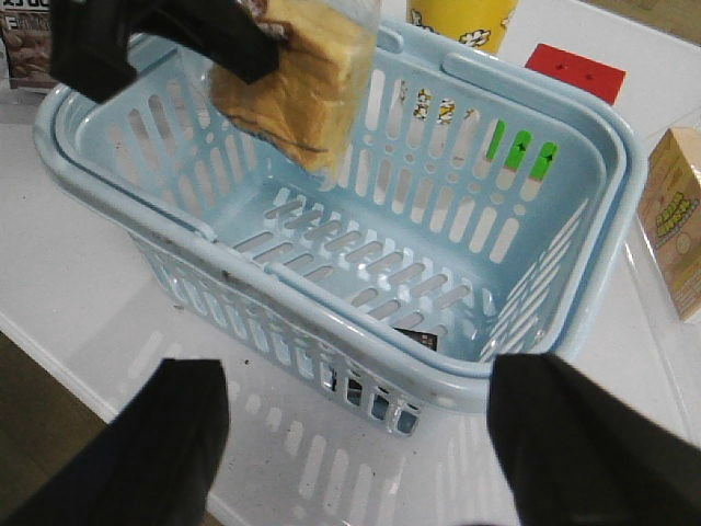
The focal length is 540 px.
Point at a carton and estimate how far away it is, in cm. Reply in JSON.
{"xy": [674, 219], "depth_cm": 47.0}
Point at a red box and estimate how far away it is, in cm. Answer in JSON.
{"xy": [575, 71], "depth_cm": 51.8}
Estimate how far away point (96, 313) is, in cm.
43.7
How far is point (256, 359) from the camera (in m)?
0.421
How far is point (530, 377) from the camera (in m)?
0.105
